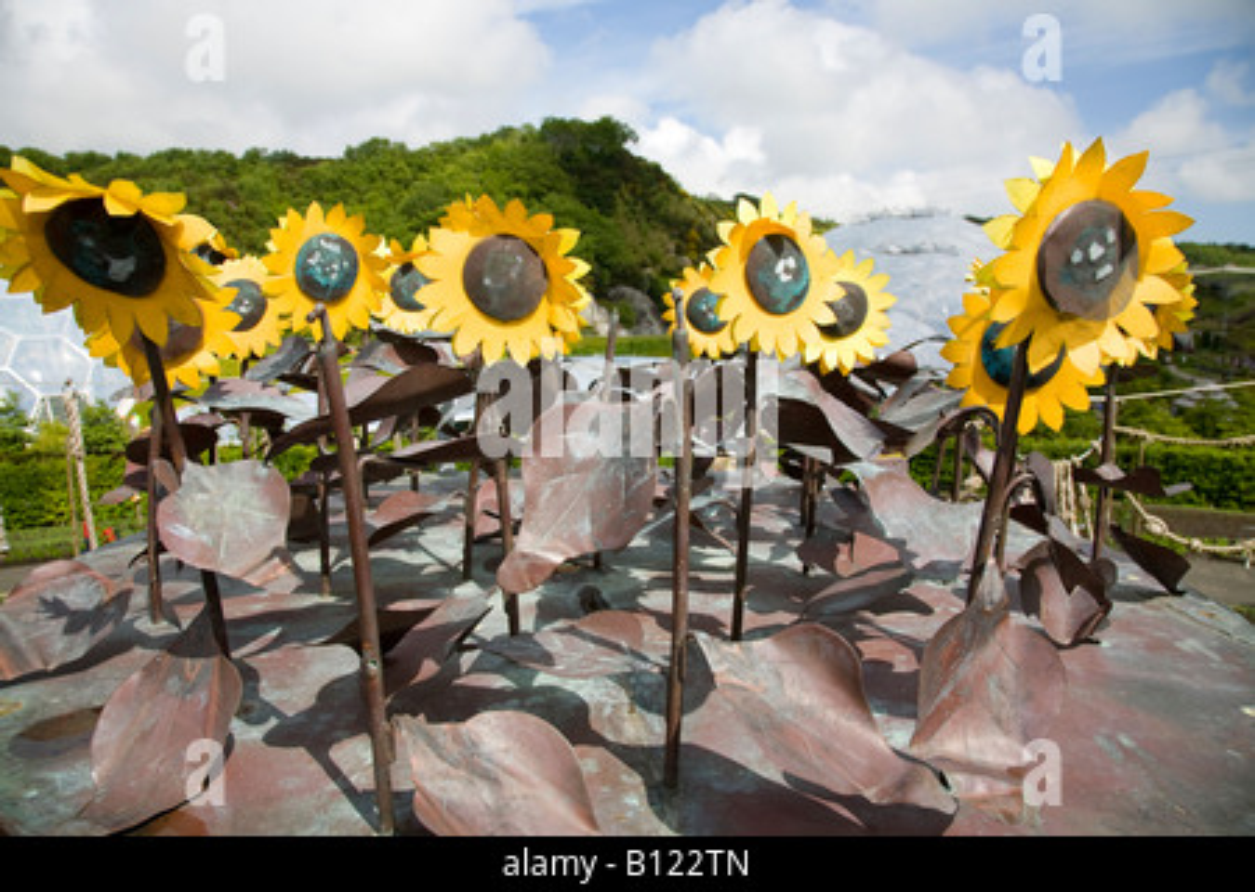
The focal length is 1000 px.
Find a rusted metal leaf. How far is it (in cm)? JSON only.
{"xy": [812, 728], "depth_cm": 118.3}
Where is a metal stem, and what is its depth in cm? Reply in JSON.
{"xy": [361, 572], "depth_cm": 119.2}
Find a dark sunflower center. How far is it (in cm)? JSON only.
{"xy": [107, 246], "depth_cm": 127.7}
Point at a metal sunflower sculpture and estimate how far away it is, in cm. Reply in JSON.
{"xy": [1086, 260], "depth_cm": 123.9}
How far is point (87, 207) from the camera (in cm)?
125.7
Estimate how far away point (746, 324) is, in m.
1.676
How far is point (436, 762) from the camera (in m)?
1.134
